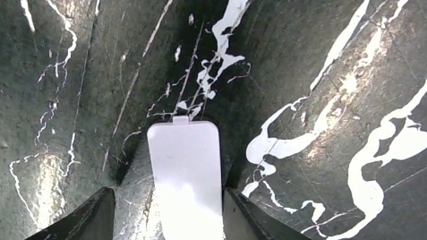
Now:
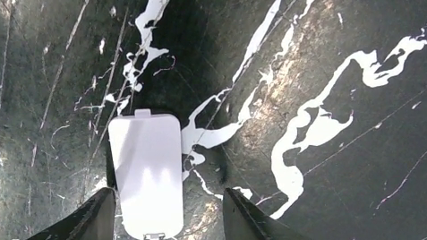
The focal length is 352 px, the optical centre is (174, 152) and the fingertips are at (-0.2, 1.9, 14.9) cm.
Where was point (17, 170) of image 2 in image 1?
[89, 174]
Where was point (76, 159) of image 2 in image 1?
[145, 166]
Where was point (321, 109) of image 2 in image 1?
[409, 120]
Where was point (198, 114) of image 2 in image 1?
[271, 122]
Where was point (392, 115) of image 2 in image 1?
out of view
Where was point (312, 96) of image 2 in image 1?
[399, 105]
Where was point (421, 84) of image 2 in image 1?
out of view
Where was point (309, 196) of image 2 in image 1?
[389, 215]
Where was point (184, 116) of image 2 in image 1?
[257, 125]
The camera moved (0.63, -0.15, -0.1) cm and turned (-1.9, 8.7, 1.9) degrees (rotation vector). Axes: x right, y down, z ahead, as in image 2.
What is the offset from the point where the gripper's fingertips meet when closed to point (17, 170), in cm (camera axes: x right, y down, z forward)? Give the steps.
Match in image 1: (89, 174)
Lens distortion: small
With the camera's turn undone = (89, 174) rotated by (1.9, -8.7, -1.9) degrees = (31, 167)
Parallax in x = 31 - 17 = 14 px
Pixels from centre = 31 - 174 = -143 px
Depth = (focal length * move right - pixels from centre * move ahead) / parallax = (352 * 0.63 - (-143) * (-0.1)) / 14 = (221.76 - 14.3) / 14 = 207.46 / 14 = 14.8 cm
Right of the camera = (x - centre x) * depth / focal length = (17 - 174) * 14.8 / 352 = -6.6 cm
Down from the camera = (y - centre y) * depth / focal length = (170 - 152) * 14.8 / 352 = 0.8 cm
Offset = (right, down, depth) - fingertips = (-6.6, 0.8, 14.8) - (-0.2, 1.9, 14.9) = (-6.4, -1.1, -0.1) cm
Between the fingers? no
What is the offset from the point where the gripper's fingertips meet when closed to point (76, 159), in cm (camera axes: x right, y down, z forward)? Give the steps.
Match in image 1: (145, 166)
Lens distortion: small
With the camera's turn undone = (145, 166) rotated by (1.9, -8.7, -1.9) degrees = (90, 156)
Parallax in x = 90 - 76 = 14 px
Pixels from centre = 90 - 174 = -84 px
Depth = (focal length * move right - pixels from centre * move ahead) / parallax = (352 * 0.63 - (-84) * (-0.1)) / 14 = (221.76 - 8.4) / 14 = 213.36 / 14 = 15.2 cm
Right of the camera = (x - centre x) * depth / focal length = (76 - 174) * 15.2 / 352 = -4.2 cm
Down from the camera = (y - centre y) * depth / focal length = (159 - 152) * 15.2 / 352 = 0.3 cm
Offset = (right, down, depth) - fingertips = (-4.2, 0.3, 15.2) - (-0.2, 1.9, 14.9) = (-4.0, -1.6, 0.3) cm
Between the fingers? maybe
